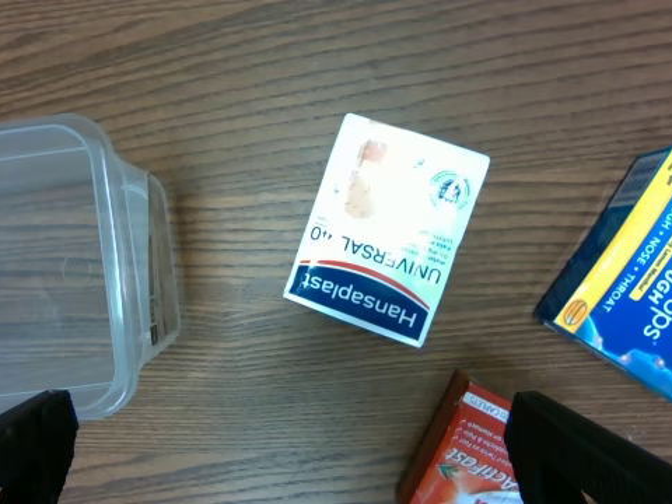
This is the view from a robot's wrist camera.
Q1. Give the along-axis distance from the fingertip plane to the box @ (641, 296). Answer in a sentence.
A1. Projected onto the approach axis, the distance from the fingertips to the box @ (641, 296) comes to 13.2 centimeters.

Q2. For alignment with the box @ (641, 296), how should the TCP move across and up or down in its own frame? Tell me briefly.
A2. You'd move 18.5 centimeters to the right and 4.8 centimeters down.

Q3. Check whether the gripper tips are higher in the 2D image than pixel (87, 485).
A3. Yes.

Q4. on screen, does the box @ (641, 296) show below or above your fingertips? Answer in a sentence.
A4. The box @ (641, 296) appears above the fingertips in the picture.

